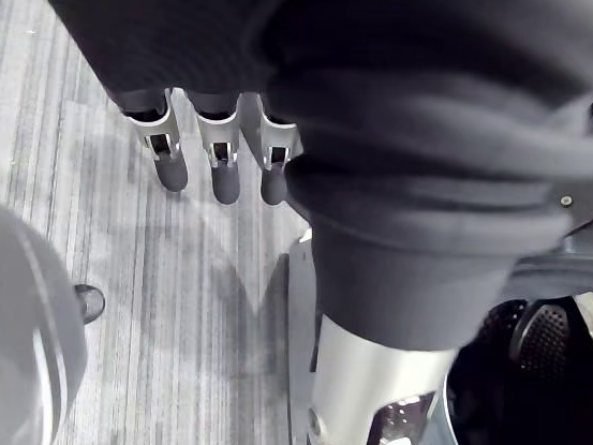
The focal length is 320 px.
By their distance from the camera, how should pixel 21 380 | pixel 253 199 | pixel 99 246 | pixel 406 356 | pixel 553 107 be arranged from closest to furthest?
pixel 553 107
pixel 406 356
pixel 21 380
pixel 99 246
pixel 253 199

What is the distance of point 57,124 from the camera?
539 millimetres

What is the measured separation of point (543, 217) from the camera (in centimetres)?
6.9

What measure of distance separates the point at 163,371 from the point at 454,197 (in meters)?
0.584

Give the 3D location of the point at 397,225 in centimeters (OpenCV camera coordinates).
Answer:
(1.9, 0.1, 6.2)

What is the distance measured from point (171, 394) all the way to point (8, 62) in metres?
0.597

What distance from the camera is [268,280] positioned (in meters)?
0.656

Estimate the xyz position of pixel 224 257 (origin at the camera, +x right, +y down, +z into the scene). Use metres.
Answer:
(-0.140, 0.070, 0.623)

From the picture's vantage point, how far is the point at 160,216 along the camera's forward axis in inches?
23.03

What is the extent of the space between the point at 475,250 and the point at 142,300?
1.870ft

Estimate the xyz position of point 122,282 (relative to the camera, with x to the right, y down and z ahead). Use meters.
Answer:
(-0.288, 0.100, 0.528)

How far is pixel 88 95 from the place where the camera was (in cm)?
57.4

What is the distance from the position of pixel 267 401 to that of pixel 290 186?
624 mm

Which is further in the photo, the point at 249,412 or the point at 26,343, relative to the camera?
the point at 249,412

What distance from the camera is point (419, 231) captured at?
0.062 m

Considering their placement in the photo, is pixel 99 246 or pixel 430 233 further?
pixel 99 246

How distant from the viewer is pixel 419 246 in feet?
0.207

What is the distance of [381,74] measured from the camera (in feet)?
0.174

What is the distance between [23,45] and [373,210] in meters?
0.727

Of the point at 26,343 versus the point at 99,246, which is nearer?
the point at 26,343

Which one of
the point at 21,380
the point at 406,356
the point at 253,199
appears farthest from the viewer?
the point at 253,199

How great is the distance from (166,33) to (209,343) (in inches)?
22.87

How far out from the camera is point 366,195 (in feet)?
0.206
